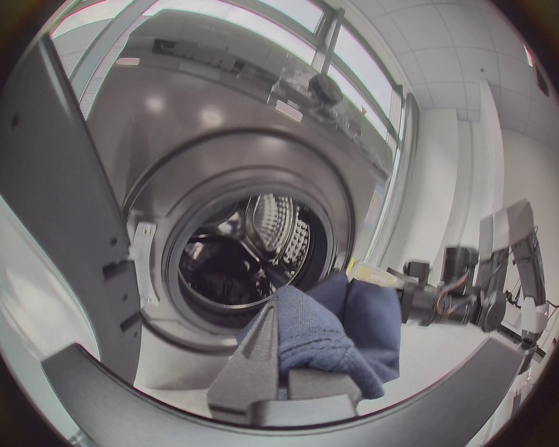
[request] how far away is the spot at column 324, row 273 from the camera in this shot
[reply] Somewhere near 0.331 m.
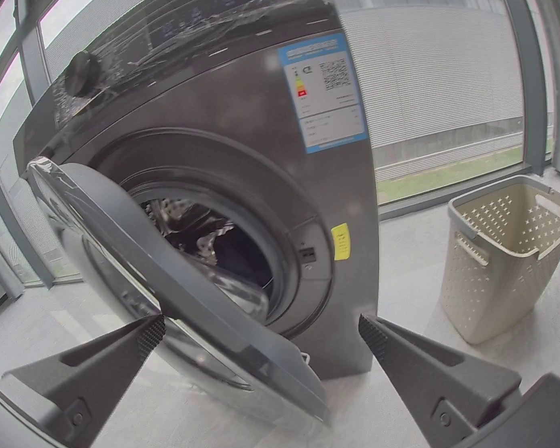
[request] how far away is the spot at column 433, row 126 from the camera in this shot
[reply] Somewhere near 0.871 m.
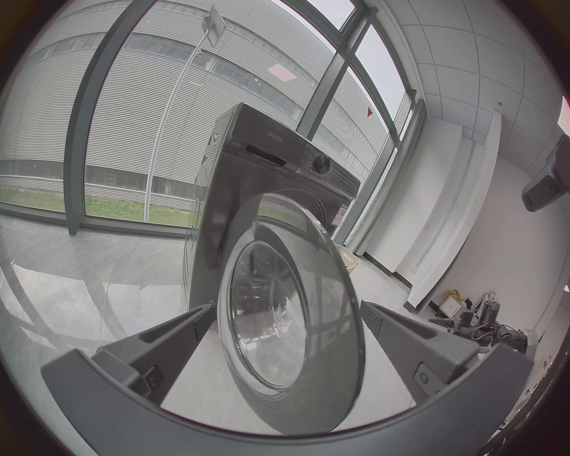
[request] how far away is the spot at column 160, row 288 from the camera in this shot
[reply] Somewhere near 0.621 m.
